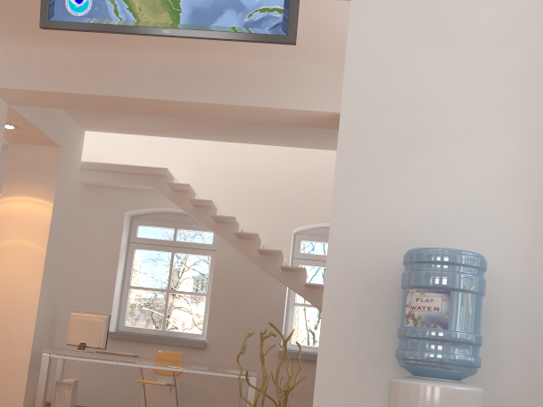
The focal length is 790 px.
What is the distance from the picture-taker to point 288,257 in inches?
410

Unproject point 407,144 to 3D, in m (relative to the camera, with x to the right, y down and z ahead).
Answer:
(0.69, -0.30, 4.05)

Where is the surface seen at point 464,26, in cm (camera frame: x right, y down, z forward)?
(100, -92, 416)

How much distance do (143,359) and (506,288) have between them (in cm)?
509

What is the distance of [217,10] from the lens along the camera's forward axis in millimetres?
4166

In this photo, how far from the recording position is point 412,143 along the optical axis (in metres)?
4.05

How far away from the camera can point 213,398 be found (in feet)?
33.2

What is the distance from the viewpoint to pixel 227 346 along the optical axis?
10253 millimetres

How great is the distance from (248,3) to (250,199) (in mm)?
6542

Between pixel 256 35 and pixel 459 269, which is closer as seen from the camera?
pixel 459 269

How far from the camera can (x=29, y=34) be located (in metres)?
6.69

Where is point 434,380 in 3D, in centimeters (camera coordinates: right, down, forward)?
(71, 77, 344)

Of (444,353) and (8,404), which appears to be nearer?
(444,353)

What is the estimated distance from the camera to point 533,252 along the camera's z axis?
391cm

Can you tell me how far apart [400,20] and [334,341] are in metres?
1.70

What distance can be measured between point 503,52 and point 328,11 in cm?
186

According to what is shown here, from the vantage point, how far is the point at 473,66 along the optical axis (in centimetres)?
411

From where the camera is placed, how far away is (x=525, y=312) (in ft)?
12.6

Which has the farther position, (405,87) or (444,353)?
(405,87)

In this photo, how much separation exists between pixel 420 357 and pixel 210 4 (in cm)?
210

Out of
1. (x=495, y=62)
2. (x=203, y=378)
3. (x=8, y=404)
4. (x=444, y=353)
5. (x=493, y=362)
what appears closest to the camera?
(x=444, y=353)

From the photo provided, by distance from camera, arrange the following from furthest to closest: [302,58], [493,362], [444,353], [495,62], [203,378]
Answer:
1. [203,378]
2. [302,58]
3. [495,62]
4. [493,362]
5. [444,353]

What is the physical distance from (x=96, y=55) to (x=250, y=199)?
4102 mm
